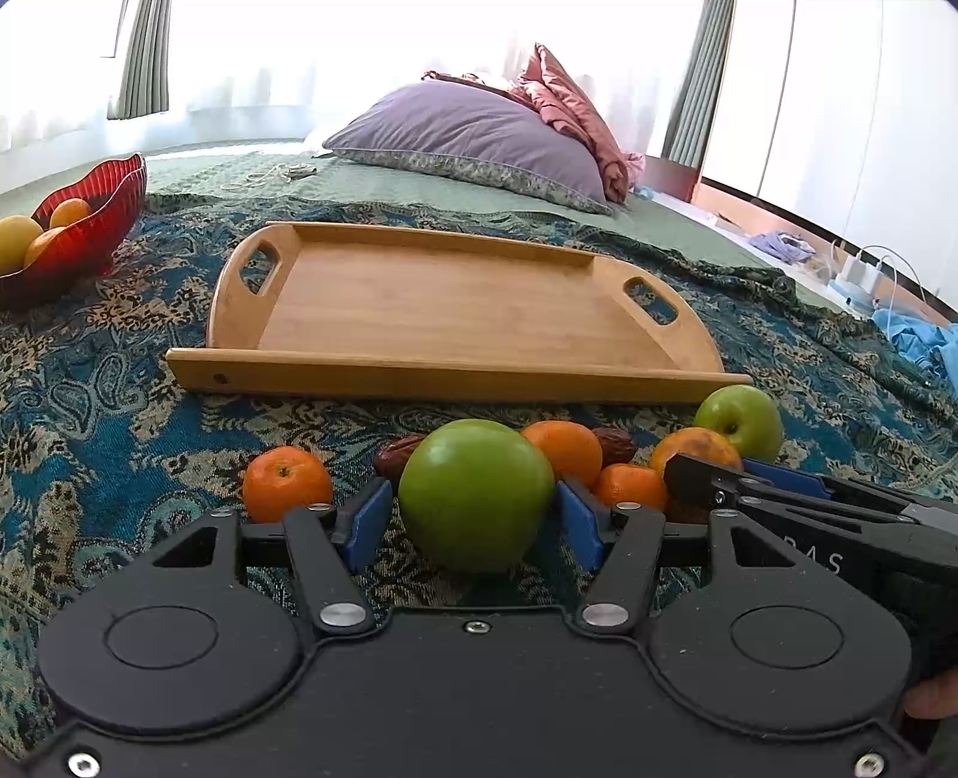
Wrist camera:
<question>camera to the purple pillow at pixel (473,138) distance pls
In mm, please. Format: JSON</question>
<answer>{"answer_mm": 893}</answer>
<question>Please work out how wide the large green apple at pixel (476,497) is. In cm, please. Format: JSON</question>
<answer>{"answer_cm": 5.1}</answer>
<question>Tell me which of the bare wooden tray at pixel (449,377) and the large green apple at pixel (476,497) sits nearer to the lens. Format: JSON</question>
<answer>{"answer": "large green apple"}</answer>
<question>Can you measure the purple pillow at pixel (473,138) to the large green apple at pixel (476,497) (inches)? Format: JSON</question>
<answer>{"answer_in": 37.2}</answer>
